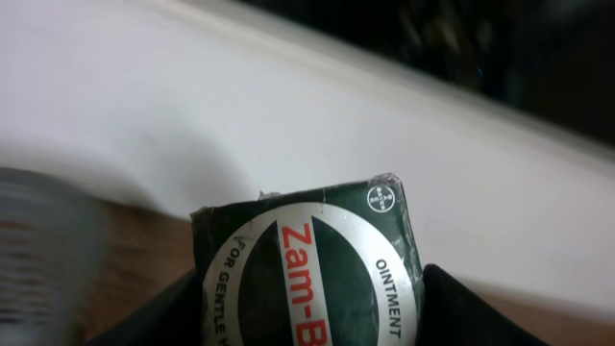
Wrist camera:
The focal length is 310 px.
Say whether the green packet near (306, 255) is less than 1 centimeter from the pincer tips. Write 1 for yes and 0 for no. 0
